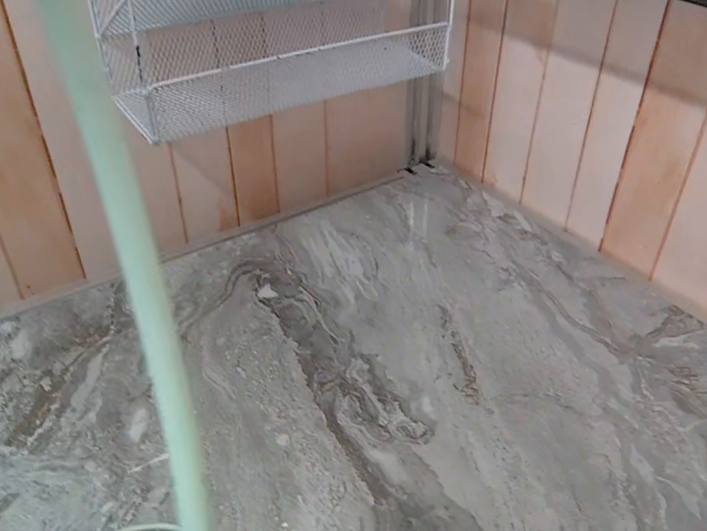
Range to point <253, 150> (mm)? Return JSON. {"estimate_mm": 783}
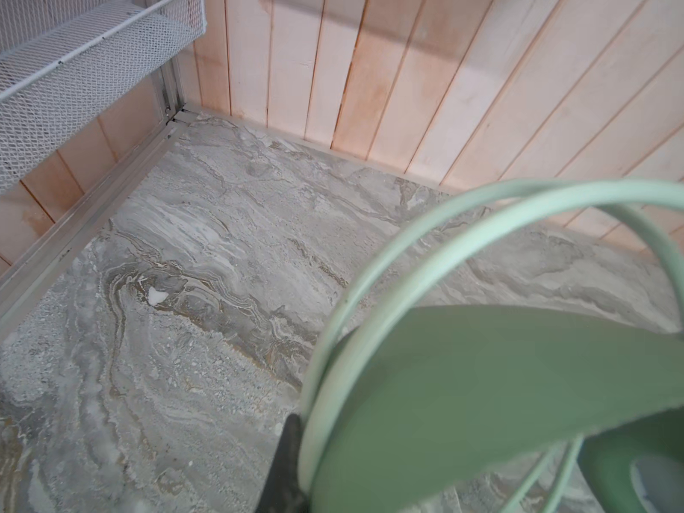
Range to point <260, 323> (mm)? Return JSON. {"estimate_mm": 299}
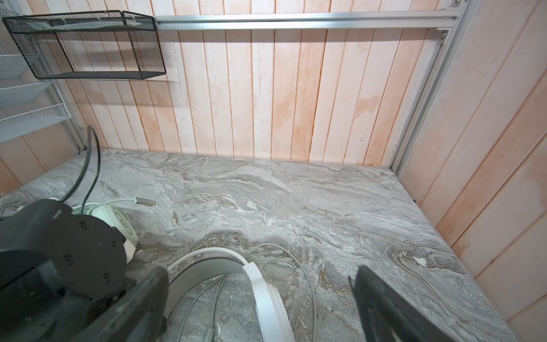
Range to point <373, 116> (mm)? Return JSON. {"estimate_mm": 593}
